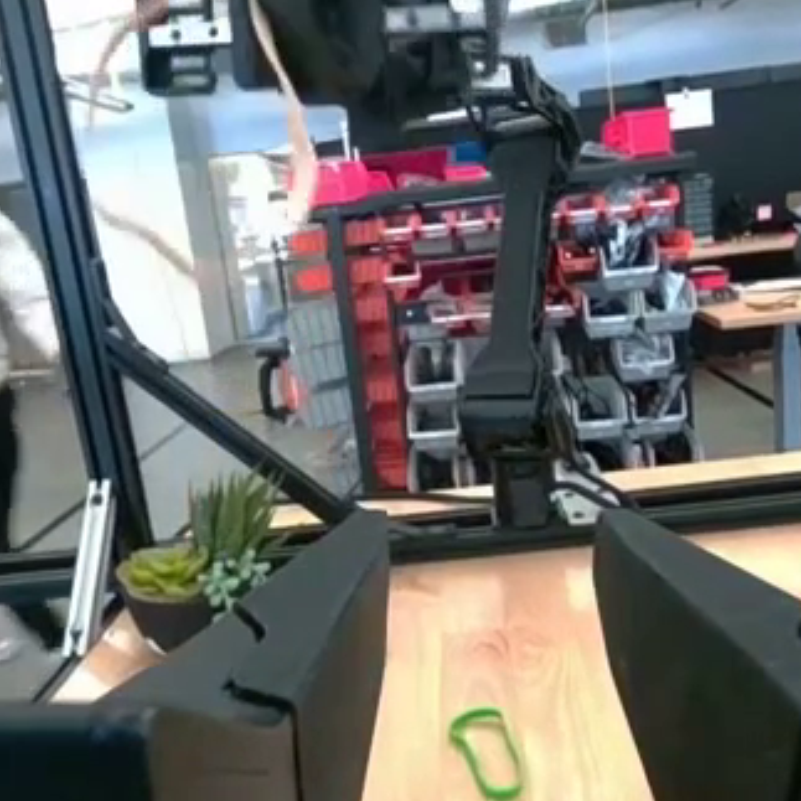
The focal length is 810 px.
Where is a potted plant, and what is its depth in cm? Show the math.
Pixel: (189, 581)
Edges: (132, 612), (276, 499)
Size in the image = sqrt((276 - 132)**2 + (612 - 499)**2) = 183 px
Actual size ~ 12.7 cm
Distance from the camera = focal length * actual size / size in the image = 810 * 12.7 / 183 = 56.2 cm
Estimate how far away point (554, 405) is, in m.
0.696
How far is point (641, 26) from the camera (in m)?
4.416
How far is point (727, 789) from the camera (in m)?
0.071
